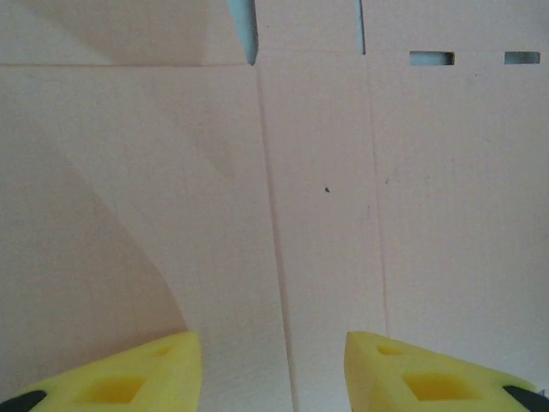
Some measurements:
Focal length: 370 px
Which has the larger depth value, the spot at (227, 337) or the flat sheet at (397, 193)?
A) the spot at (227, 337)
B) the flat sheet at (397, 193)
B)
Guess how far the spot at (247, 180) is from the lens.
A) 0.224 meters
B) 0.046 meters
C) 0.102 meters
C)
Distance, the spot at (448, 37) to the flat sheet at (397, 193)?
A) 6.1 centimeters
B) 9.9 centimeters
A)
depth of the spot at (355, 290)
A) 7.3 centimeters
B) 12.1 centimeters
B)
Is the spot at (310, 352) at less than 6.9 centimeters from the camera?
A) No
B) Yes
A)
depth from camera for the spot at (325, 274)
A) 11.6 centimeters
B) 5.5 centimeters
A)
